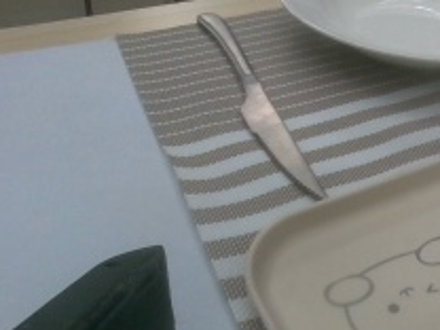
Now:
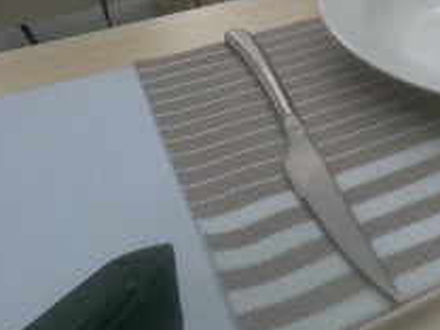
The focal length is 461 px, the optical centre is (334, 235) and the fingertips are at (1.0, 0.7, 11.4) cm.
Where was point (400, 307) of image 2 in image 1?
[325, 200]
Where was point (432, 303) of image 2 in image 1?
[353, 200]
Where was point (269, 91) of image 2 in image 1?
[232, 58]
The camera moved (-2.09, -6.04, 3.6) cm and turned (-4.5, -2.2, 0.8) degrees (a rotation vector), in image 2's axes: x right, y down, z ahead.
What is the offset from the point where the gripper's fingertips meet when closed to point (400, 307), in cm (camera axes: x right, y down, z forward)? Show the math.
Same point in image 1: (325, 200)
Lens distortion: small
With the camera's turn undone = (325, 200) rotated by (4.5, 2.2, -0.8) degrees = (342, 163)
Disparity in y = 163 - 307 = -144 px
Pixels from centre = 163 - 235 = -72 px
Depth = (focal length * move down - pixels from centre * move ahead) / disparity = (461 * (-6.04) - (-72) * 3.6) / (-144) = (-2784.44 - (-259.2)) / (-144) = -2525.24 / (-144) = 17.5 cm
Right of the camera = (x - centre x) * depth / focal length = (400 - 334) * 17.5 / 461 = 2.5 cm
Down from the camera = (y - centre y) * depth / focal length = (307 - 235) * 17.5 / 461 = 2.7 cm
Offset = (right, down, depth) - fingertips = (2.5, 2.7, 17.5) - (1.0, 0.7, 11.4) = (1.5, 2.0, 6.1) cm
Would closing now pinch that exact spot? no
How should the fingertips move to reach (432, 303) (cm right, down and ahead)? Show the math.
Same point in image 1: (353, 200)
Lens distortion: small
With the camera's turn undone = (353, 200) rotated by (4.5, 2.2, -0.8) degrees = (370, 163)
Disparity in y = 163 - 303 = -140 px
Pixels from centre = 163 - 235 = -72 px
Depth = (focal length * move down - pixels from centre * move ahead) / disparity = (461 * (-6.04) - (-72) * 3.6) / (-140) = (-2784.44 - (-259.2)) / (-140) = -2525.24 / (-140) = 18.0 cm
Right of the camera = (x - centre x) * depth / focal length = (432 - 334) * 18.0 / 461 = 3.8 cm
Down from the camera = (y - centre y) * depth / focal length = (303 - 235) * 18.0 / 461 = 2.7 cm
Offset = (right, down, depth) - fingertips = (3.8, 2.7, 18.0) - (1.0, 0.7, 11.4) = (2.8, 2.0, 6.6) cm
Would closing now pinch that exact spot? no
